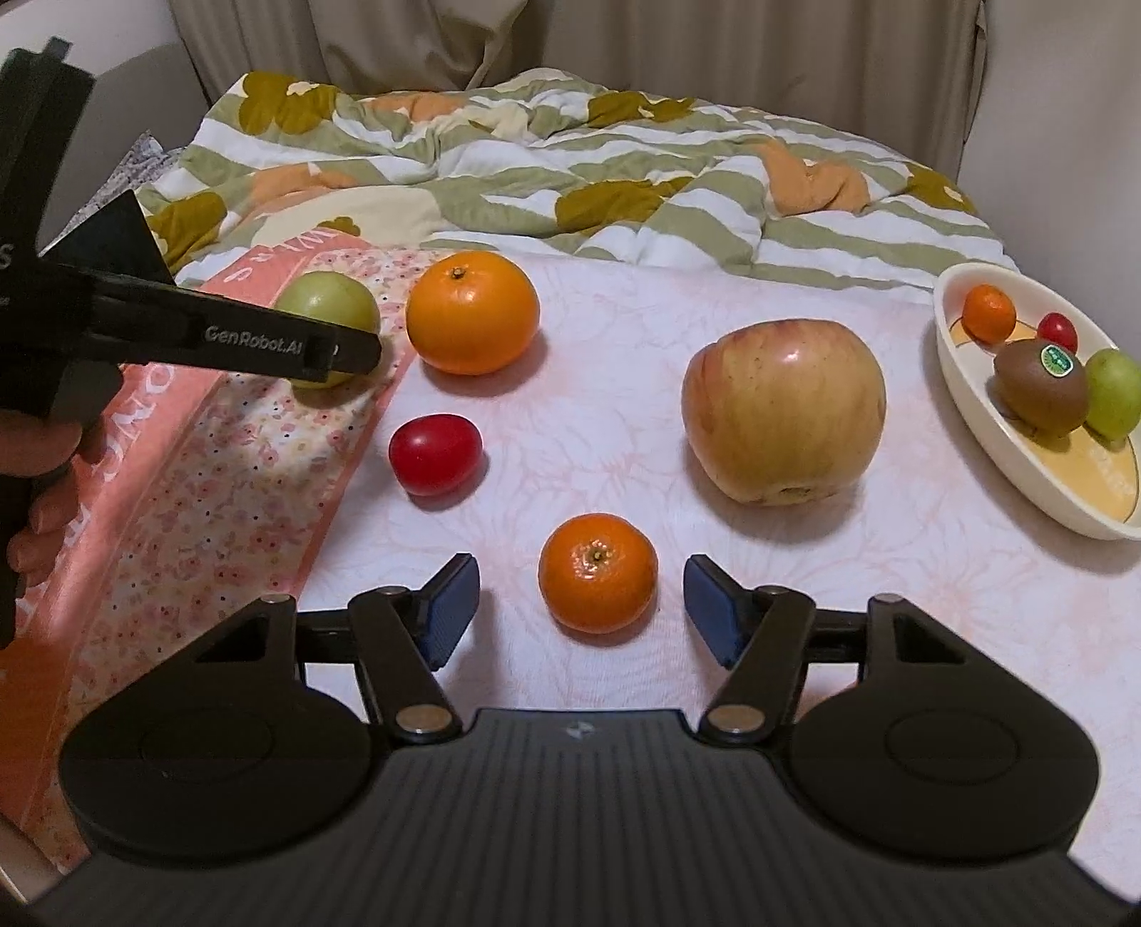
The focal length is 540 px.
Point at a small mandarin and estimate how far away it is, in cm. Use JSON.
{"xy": [596, 572], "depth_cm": 15.1}
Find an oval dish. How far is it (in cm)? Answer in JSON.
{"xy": [1013, 456], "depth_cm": 17.2}
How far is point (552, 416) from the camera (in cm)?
22.4
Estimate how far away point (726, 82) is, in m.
1.082
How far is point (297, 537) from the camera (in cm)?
18.8
